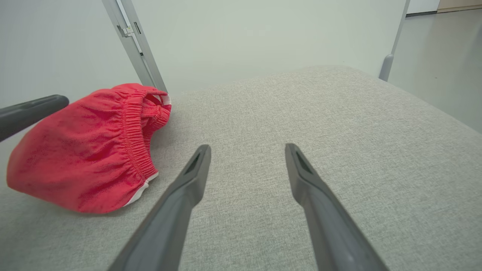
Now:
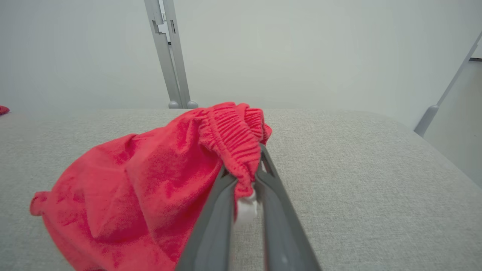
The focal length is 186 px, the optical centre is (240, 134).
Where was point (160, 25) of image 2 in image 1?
[125, 28]
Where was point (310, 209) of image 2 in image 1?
[274, 128]
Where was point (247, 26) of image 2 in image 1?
[205, 13]
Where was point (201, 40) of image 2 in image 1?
[166, 34]
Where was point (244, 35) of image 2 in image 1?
[204, 22]
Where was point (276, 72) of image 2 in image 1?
[241, 50]
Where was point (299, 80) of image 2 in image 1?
[263, 54]
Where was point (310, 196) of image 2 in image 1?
[273, 121]
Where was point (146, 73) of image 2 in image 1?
[121, 76]
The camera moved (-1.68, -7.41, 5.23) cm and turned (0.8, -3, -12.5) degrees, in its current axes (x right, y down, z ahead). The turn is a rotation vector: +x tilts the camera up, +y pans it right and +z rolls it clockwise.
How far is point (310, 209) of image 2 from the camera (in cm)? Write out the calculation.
Match in image 1: (274, 128)
Lens distortion: small
Corrected for the turn = (274, 128) rotated by (-0.8, 3, 12.5) degrees = (284, 139)
Disparity in y = 139 − 209 = -70 px
Pixels from centre = 139 − 134 = 5 px
Depth = (focal length × move down − pixels from centre × move ahead) / disparity = (186 × (-7.41) − 5 × 5.23) / (-70) = (-1378.26 − 26.15) / (-70) = -1404.41 / (-70) = 20.1 cm
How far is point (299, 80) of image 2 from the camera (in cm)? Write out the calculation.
Match in image 1: (263, 54)
Lens distortion: small
Corrected for the turn = (263, 54) rotated by (-0.8, 3, 12.5) degrees = (289, 64)
Disparity in y = 64 − 80 = -16 px
Pixels from centre = 64 − 134 = -70 px
Depth = (focal length × move down − pixels from centre × move ahead) / disparity = (186 × (-7.41) − (-70) × 5.23) / (-16) = (-1378.26 − (-366.1)) / (-16) = -1012.16 / (-16) = 63.3 cm
